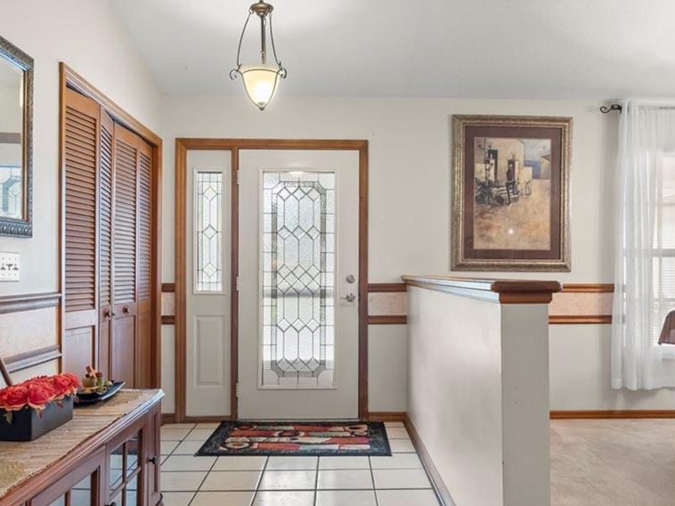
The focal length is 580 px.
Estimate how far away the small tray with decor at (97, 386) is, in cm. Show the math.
Edges: (81, 385), (125, 385)
Real size: about 17.3 cm
Size in the image = 125 - 81 = 44 px
Distance = focal length * real size / size in the image = 580 * 17.3 / 44 = 228.0 cm
